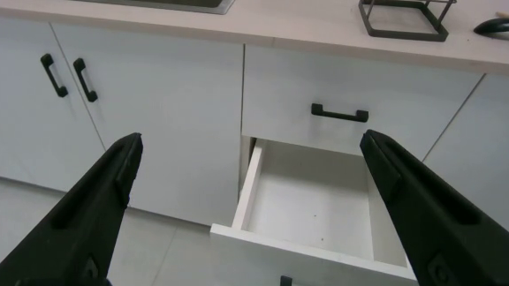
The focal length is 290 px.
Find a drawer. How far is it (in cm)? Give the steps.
Position in the image: (412, 97)
Opposite edges: (244, 92), (452, 118)
Size in pixels = sqrt((452 - 244)**2 + (118 - 92)**2) = 210 px
Physical size ~ 36.9 cm
Depth = focal length * physical size / size in pixels = 290 * 36.9 / 210 = 51.0 cm
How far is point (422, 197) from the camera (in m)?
0.090
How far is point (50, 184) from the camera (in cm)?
100.3
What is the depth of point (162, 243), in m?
1.001
